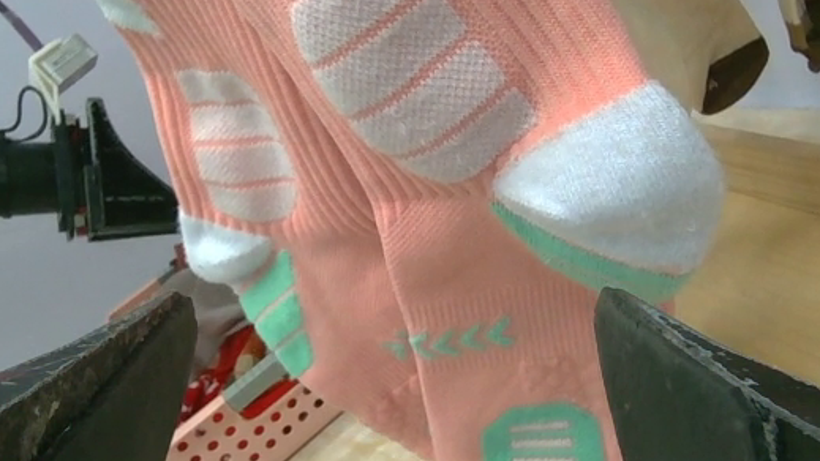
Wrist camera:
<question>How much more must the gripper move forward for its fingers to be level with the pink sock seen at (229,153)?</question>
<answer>Approx. 78 mm.</answer>
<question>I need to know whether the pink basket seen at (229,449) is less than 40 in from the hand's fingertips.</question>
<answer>Yes</answer>
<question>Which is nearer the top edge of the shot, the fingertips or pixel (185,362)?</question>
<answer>The fingertips are closer to the top edge than pixel (185,362).</answer>
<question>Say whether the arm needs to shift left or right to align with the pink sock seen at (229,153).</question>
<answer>Confirmed: left.</answer>
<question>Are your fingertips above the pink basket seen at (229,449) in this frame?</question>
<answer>Yes.</answer>
